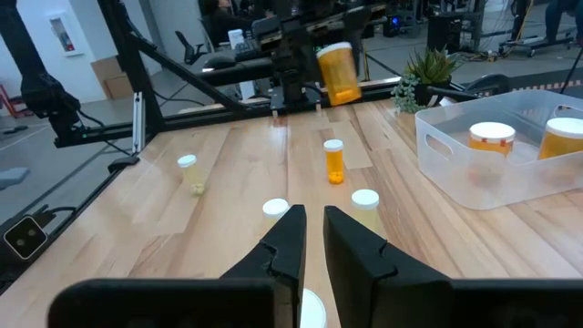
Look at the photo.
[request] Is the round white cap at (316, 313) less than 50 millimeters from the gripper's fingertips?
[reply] no
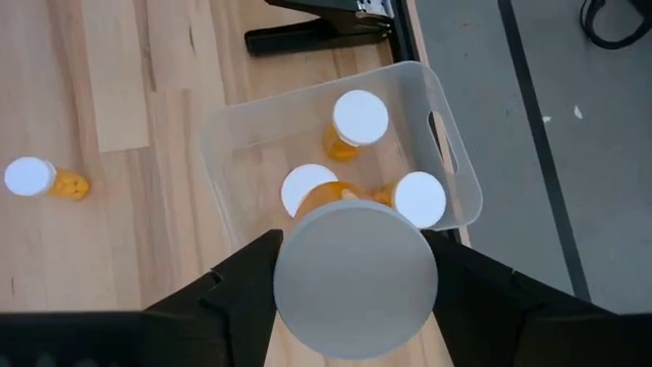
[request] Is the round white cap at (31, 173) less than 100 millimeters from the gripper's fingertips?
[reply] no
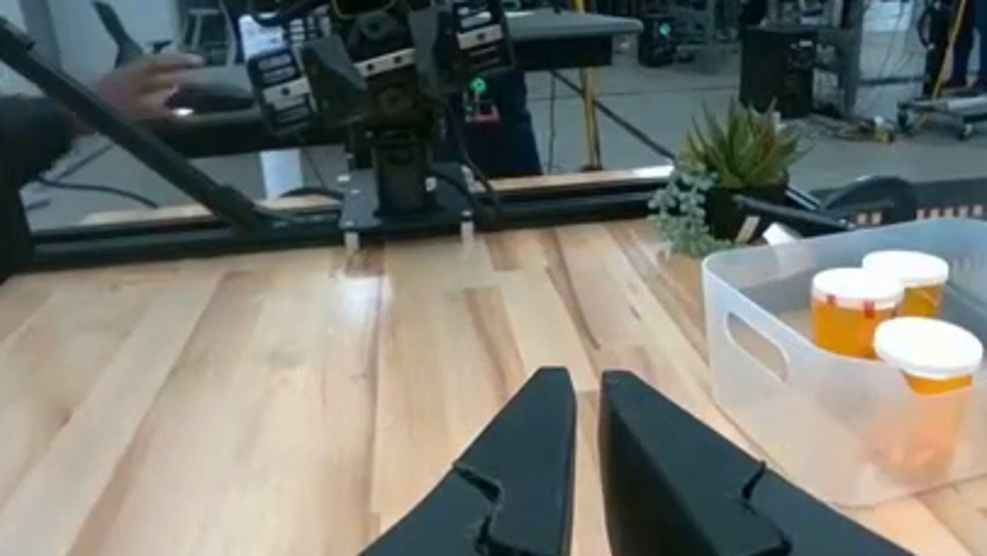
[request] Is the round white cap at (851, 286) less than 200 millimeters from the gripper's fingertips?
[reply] no
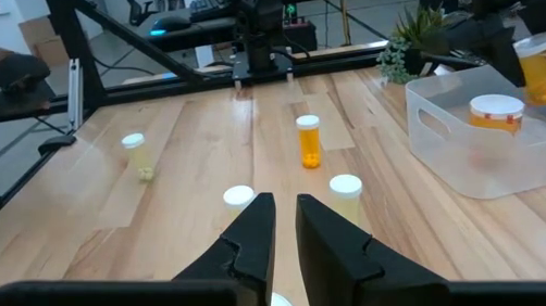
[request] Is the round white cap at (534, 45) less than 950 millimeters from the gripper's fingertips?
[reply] yes
